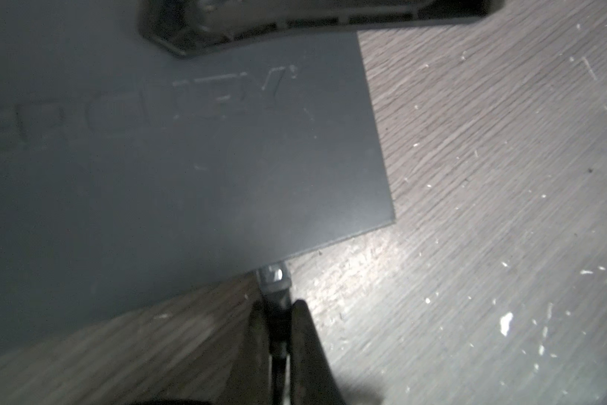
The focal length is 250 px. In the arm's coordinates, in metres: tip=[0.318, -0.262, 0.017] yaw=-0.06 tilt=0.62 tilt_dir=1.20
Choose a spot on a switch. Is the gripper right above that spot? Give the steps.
Switch: pixel (142, 154)
Spot straight below the gripper: (274, 318)
Offset right in the picture ≈ -0.044 m
Offset up in the picture ≈ 0.053 m
Picture right, in the arm's axes = (cos(yaw), sin(yaw)) = (cos(-0.06), sin(-0.06)) = (0.998, -0.060)
Picture up, in the arm's axes = (-sin(yaw), cos(yaw)) = (0.060, 0.998)
Move = offset right × picture right + offset up × picture up = -0.044 × (0.998, -0.060) + 0.053 × (0.060, 0.998) = (-0.041, 0.056) m
Goal = tip + move = (0.318, -0.262) + (-0.041, 0.056) = (0.277, -0.206) m
Length of the move = √((-0.041)² + 0.056²) = 0.069 m
Lined up (within 0.02 m)? 0.069 ≥ 0.02, so no
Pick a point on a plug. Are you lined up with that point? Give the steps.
Plug: pixel (273, 275)
Spot straight below the gripper: (274, 318)
Offset right in the picture ≈ -0.002 m
Offset up in the picture ≈ 0.017 m
Picture right, in the arm's axes = (cos(yaw), sin(yaw)) = (cos(-0.06), sin(-0.06)) = (0.998, -0.060)
Picture up, in the arm's axes = (-sin(yaw), cos(yaw)) = (0.060, 0.998)
Move = offset right × picture right + offset up × picture up = -0.002 × (0.998, -0.060) + 0.017 × (0.060, 0.998) = (-0.001, 0.017) m
Goal = tip + move = (0.318, -0.262) + (-0.001, 0.017) = (0.317, -0.245) m
Length of the move = √((-0.001)² + 0.017²) = 0.017 m
Lined up (within 0.02 m)? 0.017 < 0.02, so yes
